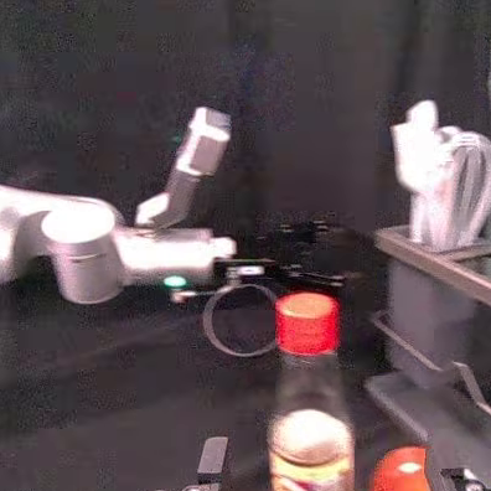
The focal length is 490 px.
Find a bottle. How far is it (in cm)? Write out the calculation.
Position in the image: (310, 434)
Endpoints: (270, 424), (348, 419)
Apparent span = sqrt((348 - 270)**2 + (424 - 419)**2) = 78 px
Actual span ~ 4.3 cm
Distance from the camera = focal length * actual span / apparent span = 490 * 4.3 / 78 = 27.0 cm
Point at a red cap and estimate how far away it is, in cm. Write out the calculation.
Position in the image: (308, 316)
Endpoints: (277, 323), (337, 323)
Apparent span = 337 - 277 = 60 px
Actual span ~ 3.1 cm
Distance from the camera = focal length * actual span / apparent span = 490 * 3.1 / 60 = 25.3 cm
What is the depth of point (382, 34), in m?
0.865
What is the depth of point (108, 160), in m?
0.806
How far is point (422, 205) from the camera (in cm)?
37.9
